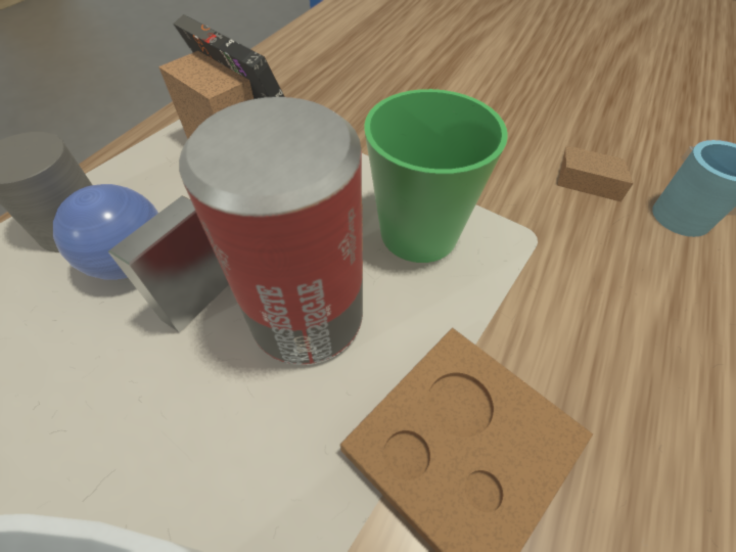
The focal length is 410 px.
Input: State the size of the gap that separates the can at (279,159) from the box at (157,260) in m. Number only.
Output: 0.022
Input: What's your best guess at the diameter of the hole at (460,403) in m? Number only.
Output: 0.032
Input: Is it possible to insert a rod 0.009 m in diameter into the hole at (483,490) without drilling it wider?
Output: yes
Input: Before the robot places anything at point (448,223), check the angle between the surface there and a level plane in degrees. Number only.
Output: 82
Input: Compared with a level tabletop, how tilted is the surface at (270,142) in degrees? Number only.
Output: 0
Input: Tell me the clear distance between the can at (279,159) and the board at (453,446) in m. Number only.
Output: 0.036
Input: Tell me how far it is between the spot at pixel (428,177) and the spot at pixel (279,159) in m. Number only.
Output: 0.085
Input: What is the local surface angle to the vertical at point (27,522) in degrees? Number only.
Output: 90
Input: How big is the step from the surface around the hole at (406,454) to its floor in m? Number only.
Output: 0.005
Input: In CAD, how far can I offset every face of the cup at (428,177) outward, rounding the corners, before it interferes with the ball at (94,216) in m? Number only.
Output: 0.131
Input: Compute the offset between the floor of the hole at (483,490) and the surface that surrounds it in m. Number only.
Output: 0.004
